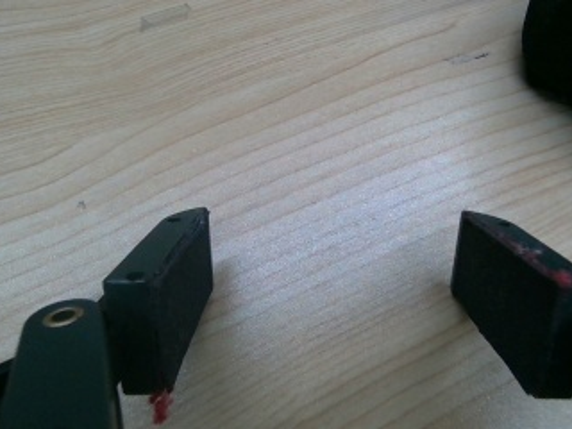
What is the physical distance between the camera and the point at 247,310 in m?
0.10

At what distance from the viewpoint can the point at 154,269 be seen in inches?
2.62

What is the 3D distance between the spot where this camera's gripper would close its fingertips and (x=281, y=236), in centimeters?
1.4

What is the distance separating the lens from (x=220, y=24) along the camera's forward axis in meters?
0.16

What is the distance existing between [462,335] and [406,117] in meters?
0.08

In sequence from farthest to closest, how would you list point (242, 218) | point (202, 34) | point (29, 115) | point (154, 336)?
point (202, 34), point (29, 115), point (242, 218), point (154, 336)

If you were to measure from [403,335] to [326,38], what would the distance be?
0.392ft

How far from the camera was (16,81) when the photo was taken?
14.8cm

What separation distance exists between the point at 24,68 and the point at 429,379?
177mm

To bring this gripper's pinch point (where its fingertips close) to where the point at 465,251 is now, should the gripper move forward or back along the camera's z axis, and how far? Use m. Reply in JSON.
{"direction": "back", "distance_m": 0.026}

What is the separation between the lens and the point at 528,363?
2.73 inches

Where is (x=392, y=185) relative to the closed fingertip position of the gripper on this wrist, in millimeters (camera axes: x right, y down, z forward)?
(21, -17, 10)

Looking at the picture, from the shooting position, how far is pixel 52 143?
13.3cm

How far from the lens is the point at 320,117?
0.451ft

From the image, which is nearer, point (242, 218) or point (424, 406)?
point (424, 406)

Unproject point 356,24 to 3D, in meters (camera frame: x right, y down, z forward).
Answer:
(0.030, -0.080, 0.162)

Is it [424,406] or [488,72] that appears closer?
[424,406]

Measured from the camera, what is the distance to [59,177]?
126 millimetres

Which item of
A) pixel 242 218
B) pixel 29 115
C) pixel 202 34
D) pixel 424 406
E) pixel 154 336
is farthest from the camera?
pixel 202 34

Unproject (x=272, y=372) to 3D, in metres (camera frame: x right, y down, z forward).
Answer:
(-0.003, 0.040, 0.097)

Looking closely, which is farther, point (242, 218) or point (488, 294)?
point (242, 218)

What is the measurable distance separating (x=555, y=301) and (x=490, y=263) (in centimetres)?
1.7

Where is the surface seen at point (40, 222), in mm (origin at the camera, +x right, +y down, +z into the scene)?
(-74, 2, 118)

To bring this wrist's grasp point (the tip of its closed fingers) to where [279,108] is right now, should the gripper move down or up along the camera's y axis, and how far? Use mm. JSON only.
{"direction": "up", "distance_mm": 46}

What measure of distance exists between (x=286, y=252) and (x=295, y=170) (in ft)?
0.10

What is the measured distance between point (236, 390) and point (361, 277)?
4.4 centimetres

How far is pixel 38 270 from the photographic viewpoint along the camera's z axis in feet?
0.36
